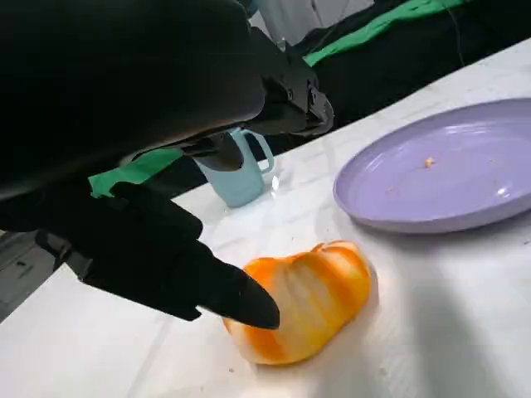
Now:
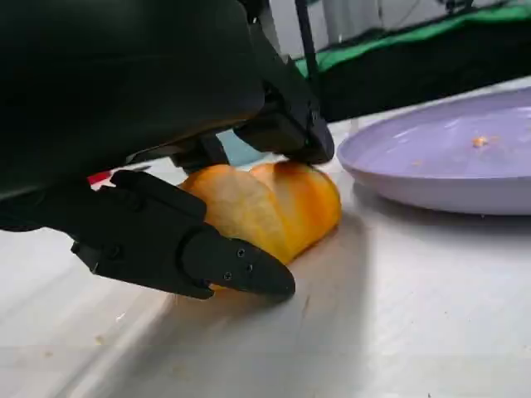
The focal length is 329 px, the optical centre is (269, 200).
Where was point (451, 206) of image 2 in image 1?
[419, 234]
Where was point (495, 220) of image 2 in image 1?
[446, 233]
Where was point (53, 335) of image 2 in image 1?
[190, 378]
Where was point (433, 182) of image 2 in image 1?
[405, 224]
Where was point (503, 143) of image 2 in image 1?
[443, 161]
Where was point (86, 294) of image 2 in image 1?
[191, 346]
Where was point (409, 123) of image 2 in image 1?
[375, 153]
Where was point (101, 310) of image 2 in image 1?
[213, 354]
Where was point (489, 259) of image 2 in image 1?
[446, 264]
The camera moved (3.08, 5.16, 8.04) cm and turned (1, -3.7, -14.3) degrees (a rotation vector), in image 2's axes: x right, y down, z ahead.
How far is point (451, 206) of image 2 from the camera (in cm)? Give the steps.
Match in image 1: (419, 234)
Lens distortion: small
With the camera's turn undone = (419, 234) rotated by (-1, 3.7, 14.3) degrees = (431, 281)
Shift in y = 281 - 206 = 75 px
Pixels from centre = 281 - 200 = 81 px
Depth = (focal length · move down - pixels from centre · move ahead) / shift = (329 · 5.16 - 81 · 8.04) / 75 = (1697.64 - 651.24) / 75 = 1046.4 / 75 = 14.0 cm
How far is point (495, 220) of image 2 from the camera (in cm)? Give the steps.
Match in image 1: (446, 233)
Lens distortion: small
With the camera's turn undone = (446, 233) rotated by (-1, 3.7, 14.3) degrees = (460, 287)
Shift in y = 287 - 220 = 67 px
Pixels from centre = 287 - 200 = 87 px
Depth = (focal length · move down - pixels from centre · move ahead) / shift = (329 · 5.16 - 87 · 8.04) / 67 = (1697.64 - 699.48) / 67 = 998.16 / 67 = 14.9 cm
